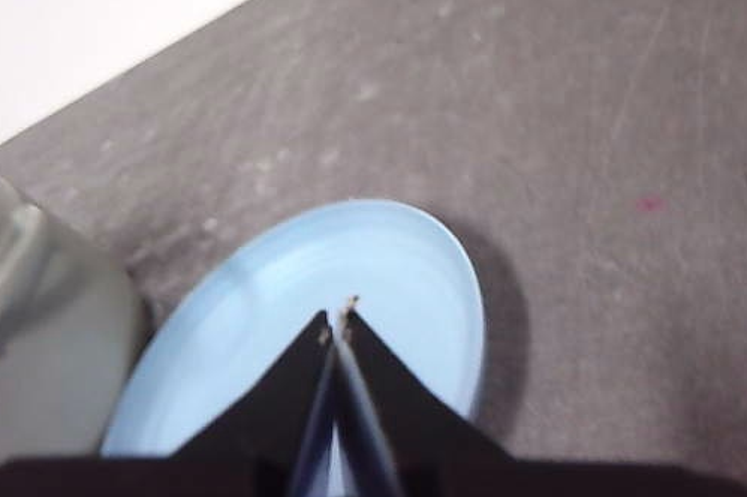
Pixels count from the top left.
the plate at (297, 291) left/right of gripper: Left.
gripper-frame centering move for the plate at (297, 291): 2 cm to the left; 11 cm down.
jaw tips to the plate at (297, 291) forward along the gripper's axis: 20 cm.
